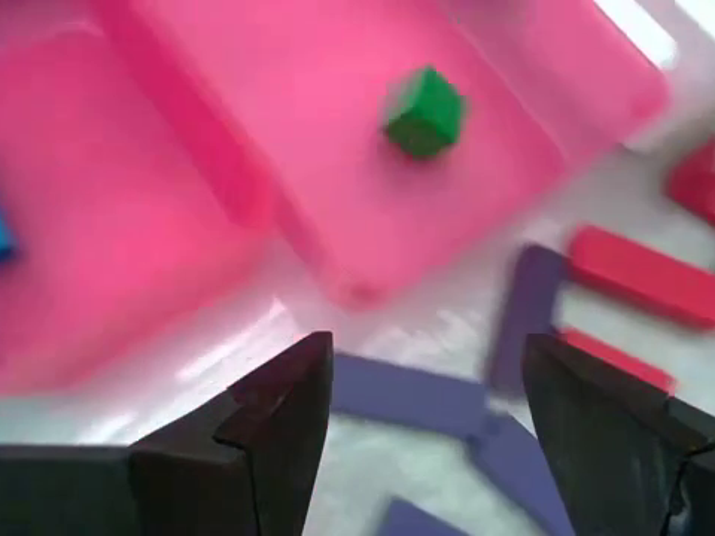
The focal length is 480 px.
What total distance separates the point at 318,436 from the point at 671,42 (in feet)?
0.832

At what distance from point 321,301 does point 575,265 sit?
0.132 m

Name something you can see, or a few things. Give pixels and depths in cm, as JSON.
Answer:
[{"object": "green block", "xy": [423, 110], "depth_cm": 23.7}]

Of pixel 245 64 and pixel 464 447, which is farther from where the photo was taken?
pixel 245 64

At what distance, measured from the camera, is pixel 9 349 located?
200mm

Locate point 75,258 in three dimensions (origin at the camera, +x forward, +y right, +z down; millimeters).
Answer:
(218, -126, -4)

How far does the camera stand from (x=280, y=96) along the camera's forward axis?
0.863 feet

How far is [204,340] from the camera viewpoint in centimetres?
21.6

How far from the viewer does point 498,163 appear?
0.894ft

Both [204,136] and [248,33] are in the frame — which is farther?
[248,33]

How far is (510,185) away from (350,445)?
0.164m

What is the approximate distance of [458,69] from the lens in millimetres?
290

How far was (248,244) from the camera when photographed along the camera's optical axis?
0.231 metres

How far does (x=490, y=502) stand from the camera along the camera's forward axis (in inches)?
8.32

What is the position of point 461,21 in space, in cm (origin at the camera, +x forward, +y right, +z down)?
(29.8, 6.4, -15.3)

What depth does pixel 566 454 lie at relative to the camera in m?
0.083

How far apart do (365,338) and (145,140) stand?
0.147m

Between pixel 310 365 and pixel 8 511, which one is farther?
pixel 310 365
